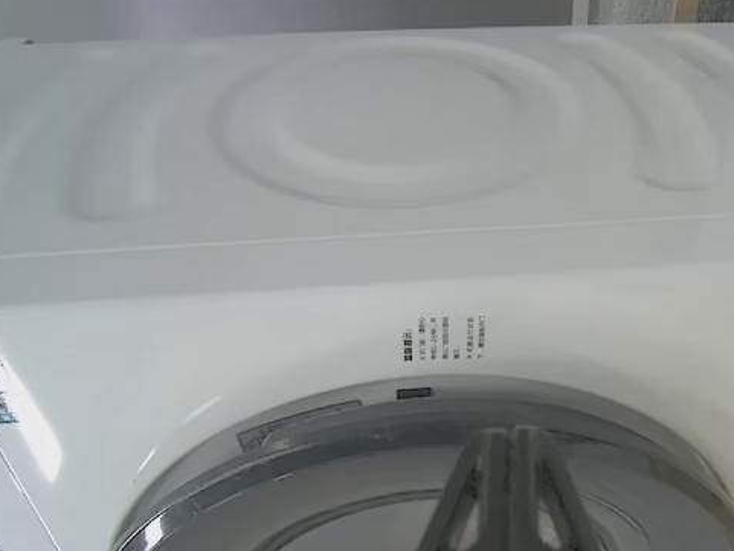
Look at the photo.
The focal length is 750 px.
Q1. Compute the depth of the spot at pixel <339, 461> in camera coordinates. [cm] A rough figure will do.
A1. 42 centimeters.

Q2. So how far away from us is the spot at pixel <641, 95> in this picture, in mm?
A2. 601 millimeters.

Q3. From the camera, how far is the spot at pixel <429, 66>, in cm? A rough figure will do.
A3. 67 centimeters.

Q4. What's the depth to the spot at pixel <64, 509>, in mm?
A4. 511 millimeters.

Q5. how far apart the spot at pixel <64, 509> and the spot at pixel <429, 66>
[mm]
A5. 443 millimeters.

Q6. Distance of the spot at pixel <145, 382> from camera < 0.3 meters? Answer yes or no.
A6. No.

